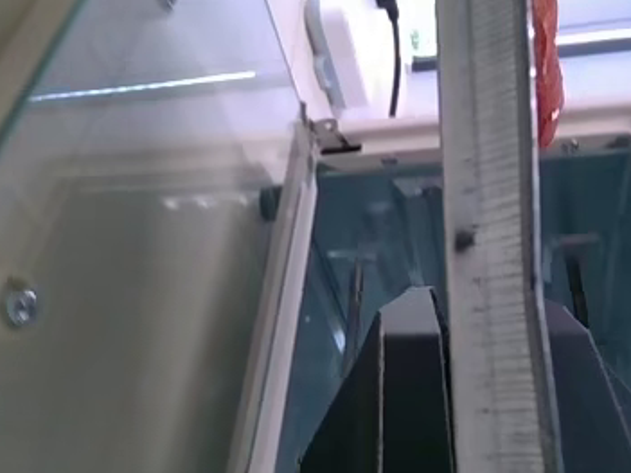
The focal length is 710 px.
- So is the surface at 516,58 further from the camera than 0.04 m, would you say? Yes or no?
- Yes
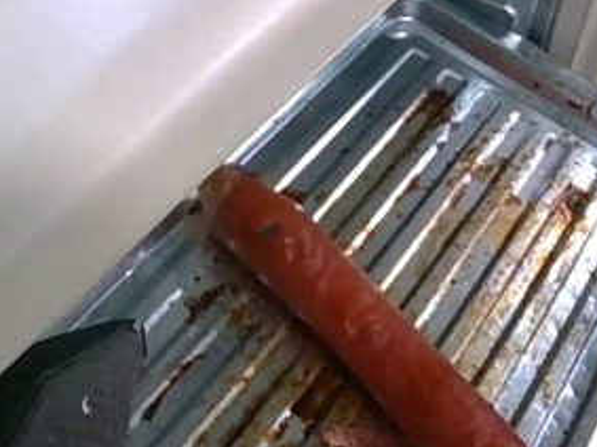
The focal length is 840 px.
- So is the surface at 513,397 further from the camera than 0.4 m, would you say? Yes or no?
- No
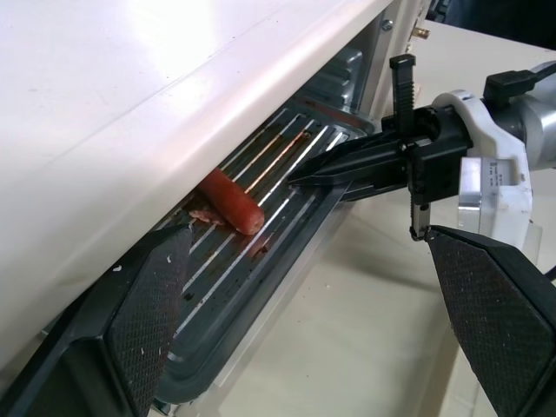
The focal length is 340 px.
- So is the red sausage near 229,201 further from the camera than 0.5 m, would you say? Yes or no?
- No
